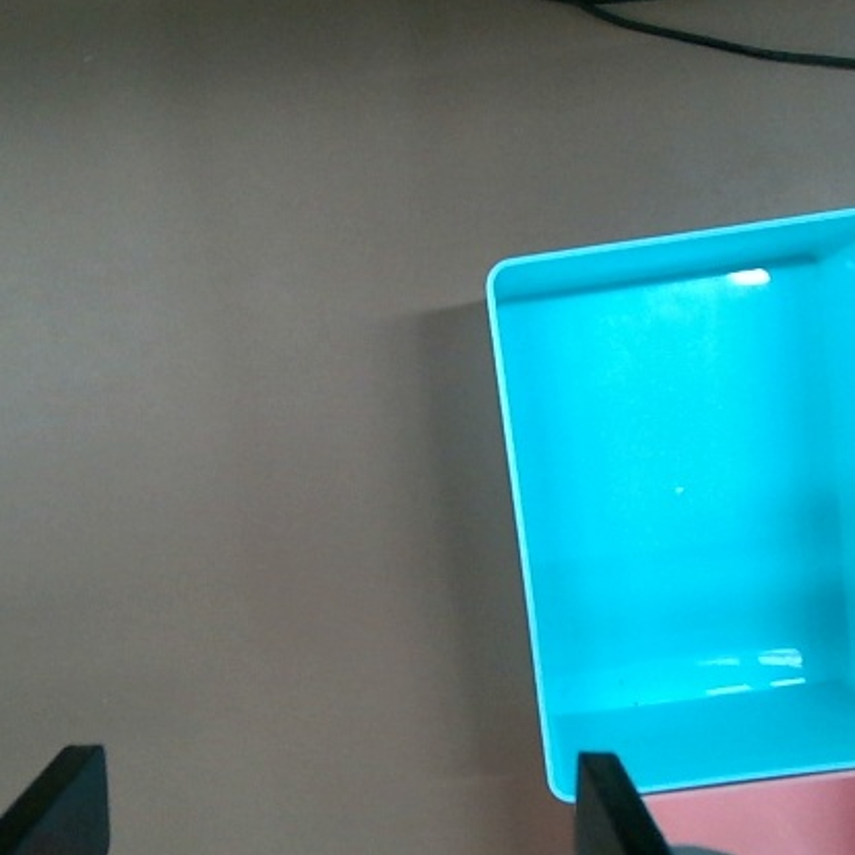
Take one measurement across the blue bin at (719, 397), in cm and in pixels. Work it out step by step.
Actual size ≈ 31.9 cm
Edge pixels: (702, 232), (770, 775)
Size in pixels = √((770 − 702)² + (775 − 232)²) = 547 px
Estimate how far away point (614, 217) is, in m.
0.532
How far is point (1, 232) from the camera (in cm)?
54.5
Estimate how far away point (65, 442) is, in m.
0.560
